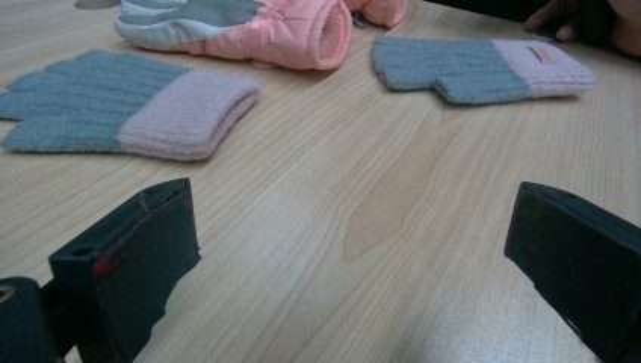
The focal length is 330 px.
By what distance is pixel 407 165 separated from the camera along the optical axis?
18.7 cm

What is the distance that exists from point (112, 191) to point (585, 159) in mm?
267

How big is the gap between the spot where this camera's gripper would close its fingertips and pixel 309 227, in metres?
0.044

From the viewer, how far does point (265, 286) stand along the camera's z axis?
0.131 m

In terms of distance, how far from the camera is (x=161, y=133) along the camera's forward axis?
0.590 feet

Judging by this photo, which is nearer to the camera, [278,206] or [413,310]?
[413,310]

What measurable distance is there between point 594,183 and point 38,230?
283 mm

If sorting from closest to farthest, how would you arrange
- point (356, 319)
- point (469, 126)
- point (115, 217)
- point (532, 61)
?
1. point (115, 217)
2. point (356, 319)
3. point (469, 126)
4. point (532, 61)

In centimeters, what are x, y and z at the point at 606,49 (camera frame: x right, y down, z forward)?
(28.1, -13.0, 32.0)

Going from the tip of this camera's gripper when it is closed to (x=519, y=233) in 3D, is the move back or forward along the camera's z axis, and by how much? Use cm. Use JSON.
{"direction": "back", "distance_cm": 2.8}

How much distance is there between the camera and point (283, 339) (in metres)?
0.117

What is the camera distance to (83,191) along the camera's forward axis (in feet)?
0.534

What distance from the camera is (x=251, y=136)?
20.0 centimetres

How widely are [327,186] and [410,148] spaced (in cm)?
6.1

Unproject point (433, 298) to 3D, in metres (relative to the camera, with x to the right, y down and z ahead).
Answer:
(0.045, 0.047, 0.131)

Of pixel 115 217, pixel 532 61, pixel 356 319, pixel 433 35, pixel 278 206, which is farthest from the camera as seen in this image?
pixel 433 35

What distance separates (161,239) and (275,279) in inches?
2.66

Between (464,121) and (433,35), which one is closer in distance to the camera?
(464,121)

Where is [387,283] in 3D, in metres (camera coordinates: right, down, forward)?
(0.027, 0.042, 0.134)

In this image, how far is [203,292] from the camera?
12.8cm

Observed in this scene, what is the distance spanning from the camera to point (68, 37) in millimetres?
292

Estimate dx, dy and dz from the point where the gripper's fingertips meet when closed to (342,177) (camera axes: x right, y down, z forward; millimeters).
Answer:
(2, -10, 64)

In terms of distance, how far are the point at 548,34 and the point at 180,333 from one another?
413mm

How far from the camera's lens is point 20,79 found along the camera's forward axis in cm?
21.8

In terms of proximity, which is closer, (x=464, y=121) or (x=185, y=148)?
(x=185, y=148)

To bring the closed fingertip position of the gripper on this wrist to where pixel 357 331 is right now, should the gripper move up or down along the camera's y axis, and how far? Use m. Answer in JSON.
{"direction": "down", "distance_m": 0.048}
